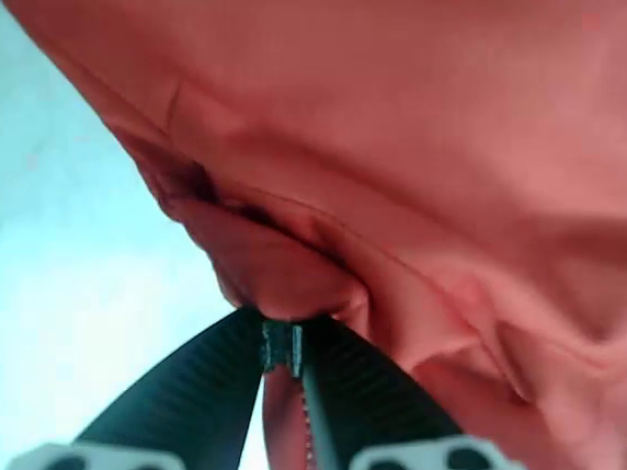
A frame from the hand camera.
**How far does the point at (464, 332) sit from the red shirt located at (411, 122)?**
Straight line: 5.9 cm.

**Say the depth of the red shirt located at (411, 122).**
Estimated at 11.6 cm.

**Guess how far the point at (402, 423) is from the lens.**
Looks like 8.6 cm.

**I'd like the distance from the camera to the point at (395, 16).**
I'd say 10.7 cm.

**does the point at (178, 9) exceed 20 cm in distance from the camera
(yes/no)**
No.

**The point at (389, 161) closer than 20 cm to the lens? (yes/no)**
Yes.

